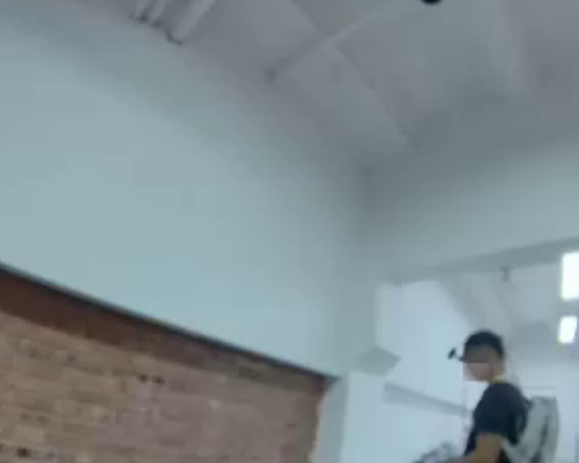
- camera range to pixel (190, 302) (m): 1.2
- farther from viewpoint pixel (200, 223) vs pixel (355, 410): pixel (355, 410)
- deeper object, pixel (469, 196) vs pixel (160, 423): pixel (469, 196)
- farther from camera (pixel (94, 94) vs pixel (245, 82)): pixel (245, 82)
